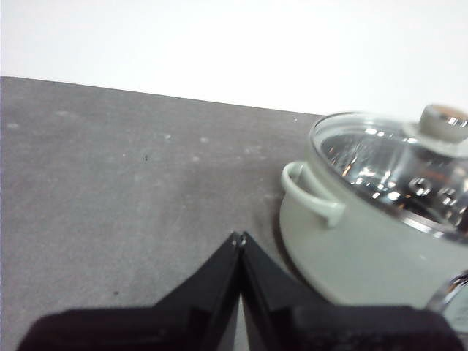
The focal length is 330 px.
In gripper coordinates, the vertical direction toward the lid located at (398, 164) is down.
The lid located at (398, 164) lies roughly 37.2 centimetres from the fingertips.
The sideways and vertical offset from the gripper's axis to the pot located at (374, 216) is 10.8 centimetres right and 5.1 centimetres down.
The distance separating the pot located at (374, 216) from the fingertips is 17.1 centimetres.
